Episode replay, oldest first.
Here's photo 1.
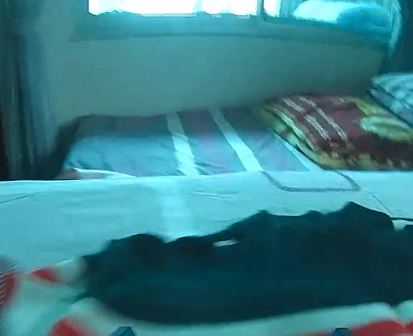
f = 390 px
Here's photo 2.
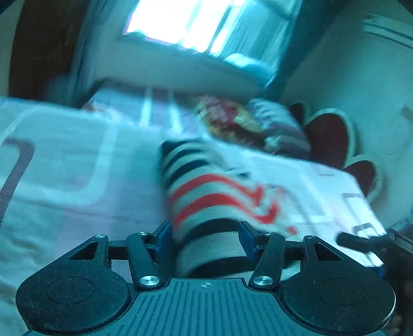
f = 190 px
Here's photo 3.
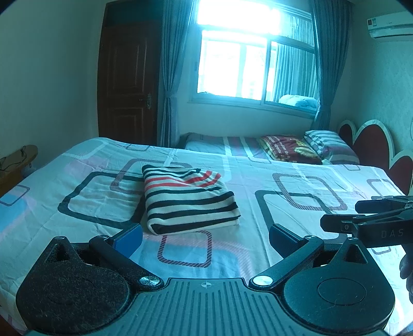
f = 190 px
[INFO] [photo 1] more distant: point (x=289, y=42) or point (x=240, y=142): point (x=289, y=42)
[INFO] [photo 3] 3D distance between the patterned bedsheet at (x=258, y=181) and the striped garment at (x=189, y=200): 0.31 meters
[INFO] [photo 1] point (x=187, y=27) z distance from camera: 1.74 meters
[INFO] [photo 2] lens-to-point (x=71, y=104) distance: 1.28 meters
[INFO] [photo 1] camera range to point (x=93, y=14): 1.63 meters
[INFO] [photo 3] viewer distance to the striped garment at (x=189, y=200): 0.47 meters
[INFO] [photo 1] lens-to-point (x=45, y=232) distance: 0.32 meters
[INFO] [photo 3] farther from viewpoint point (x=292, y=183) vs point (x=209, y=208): point (x=292, y=183)
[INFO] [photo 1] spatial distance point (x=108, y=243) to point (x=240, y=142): 1.20 meters
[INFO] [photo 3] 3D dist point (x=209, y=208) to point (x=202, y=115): 1.89 meters
